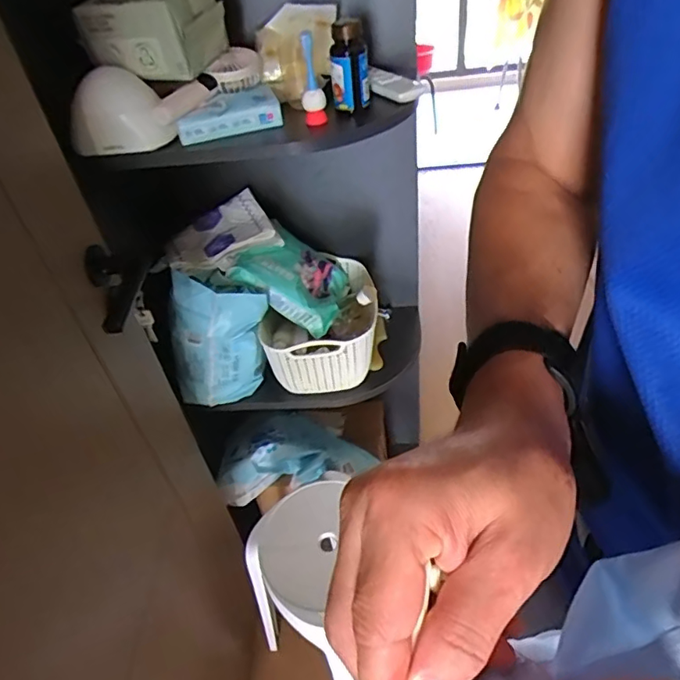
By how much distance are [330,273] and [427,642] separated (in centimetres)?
93.3

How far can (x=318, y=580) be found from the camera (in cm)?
91.7

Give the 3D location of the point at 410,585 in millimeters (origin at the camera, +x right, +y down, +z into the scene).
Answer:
(24, 84, 177)

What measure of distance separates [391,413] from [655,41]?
1232mm

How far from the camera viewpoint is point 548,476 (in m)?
0.20

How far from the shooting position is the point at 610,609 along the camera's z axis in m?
0.23

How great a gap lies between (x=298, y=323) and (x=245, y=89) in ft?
1.40

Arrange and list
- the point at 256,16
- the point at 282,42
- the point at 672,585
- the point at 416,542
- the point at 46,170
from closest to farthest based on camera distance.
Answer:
the point at 416,542 → the point at 672,585 → the point at 46,170 → the point at 282,42 → the point at 256,16

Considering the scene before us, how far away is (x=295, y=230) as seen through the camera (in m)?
1.23

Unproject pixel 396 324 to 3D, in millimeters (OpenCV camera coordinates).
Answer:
(132, -36, 1214)

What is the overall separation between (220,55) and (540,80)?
1.985 ft

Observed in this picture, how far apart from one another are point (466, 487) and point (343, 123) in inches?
26.07

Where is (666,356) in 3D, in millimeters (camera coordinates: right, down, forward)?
(153, 8, 244)

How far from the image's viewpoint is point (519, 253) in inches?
12.37

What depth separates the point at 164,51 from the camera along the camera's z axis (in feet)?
2.26

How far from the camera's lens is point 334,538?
3.231 ft

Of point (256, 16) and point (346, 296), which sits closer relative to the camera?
point (256, 16)

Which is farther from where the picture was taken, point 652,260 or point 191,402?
point 191,402

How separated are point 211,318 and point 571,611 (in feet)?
2.51

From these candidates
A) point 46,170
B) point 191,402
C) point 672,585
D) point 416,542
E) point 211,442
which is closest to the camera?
point 416,542

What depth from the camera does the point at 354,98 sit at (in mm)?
728

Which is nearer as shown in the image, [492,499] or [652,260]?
[492,499]

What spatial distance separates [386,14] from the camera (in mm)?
830
